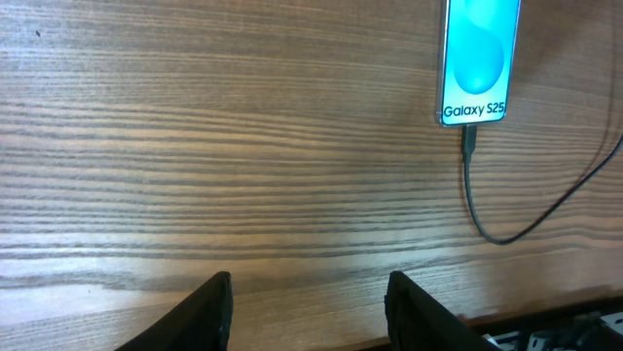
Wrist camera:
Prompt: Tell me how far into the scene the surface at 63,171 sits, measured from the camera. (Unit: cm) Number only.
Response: 20.1

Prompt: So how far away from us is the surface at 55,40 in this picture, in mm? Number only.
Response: 182

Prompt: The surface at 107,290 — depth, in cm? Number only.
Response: 22.9

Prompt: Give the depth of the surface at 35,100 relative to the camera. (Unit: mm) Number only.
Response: 187

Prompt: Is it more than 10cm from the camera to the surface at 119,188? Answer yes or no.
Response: Yes

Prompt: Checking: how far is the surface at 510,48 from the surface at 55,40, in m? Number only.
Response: 0.331

